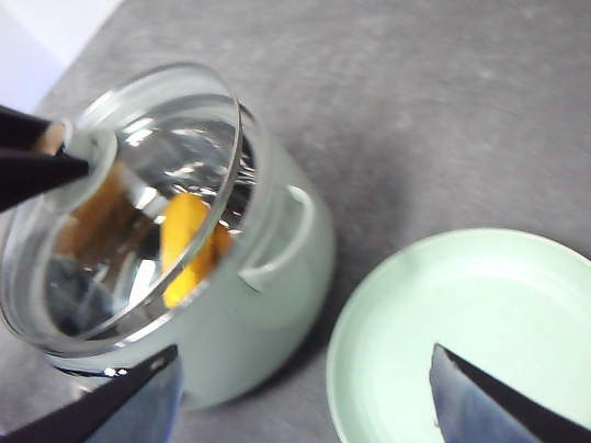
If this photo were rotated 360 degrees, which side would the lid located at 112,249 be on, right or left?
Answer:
left
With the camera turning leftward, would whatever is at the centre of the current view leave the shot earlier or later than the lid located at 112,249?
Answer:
earlier
